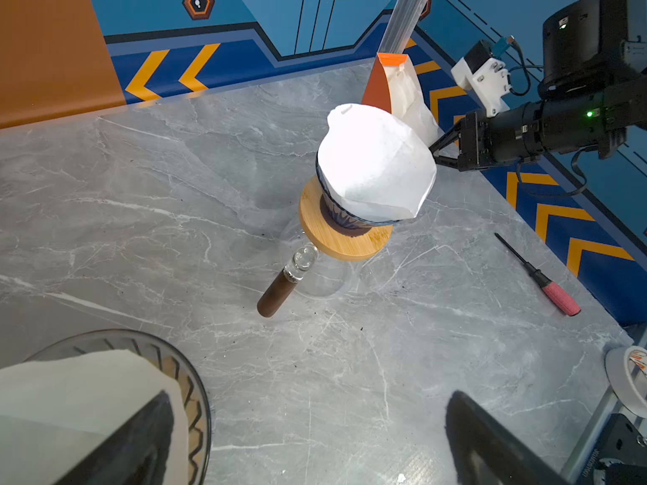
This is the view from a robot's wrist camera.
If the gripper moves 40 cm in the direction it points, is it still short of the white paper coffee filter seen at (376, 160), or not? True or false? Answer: false
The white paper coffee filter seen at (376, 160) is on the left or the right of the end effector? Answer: For the white paper coffee filter seen at (376, 160), it's right.
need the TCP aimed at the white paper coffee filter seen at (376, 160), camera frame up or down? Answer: Shift up, then it points at the white paper coffee filter seen at (376, 160).
